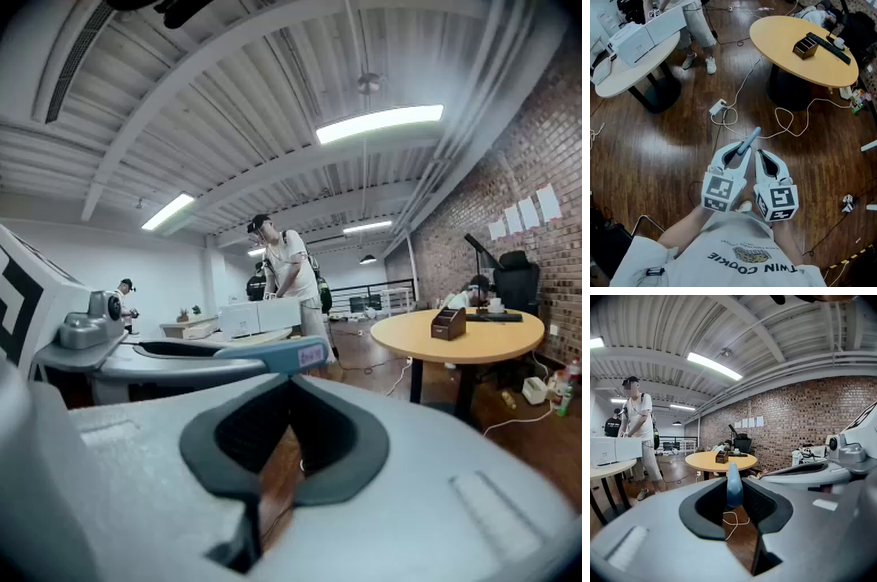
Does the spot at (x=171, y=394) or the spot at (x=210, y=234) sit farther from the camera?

The spot at (x=210, y=234).

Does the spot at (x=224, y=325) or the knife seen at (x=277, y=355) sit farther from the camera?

The spot at (x=224, y=325).

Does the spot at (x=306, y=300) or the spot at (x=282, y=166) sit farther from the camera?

The spot at (x=282, y=166).

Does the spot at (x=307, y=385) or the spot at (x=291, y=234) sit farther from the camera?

The spot at (x=291, y=234).

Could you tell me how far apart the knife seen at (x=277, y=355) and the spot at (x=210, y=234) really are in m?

5.12m.

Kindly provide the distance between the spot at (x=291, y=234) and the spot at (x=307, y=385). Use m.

1.52m.

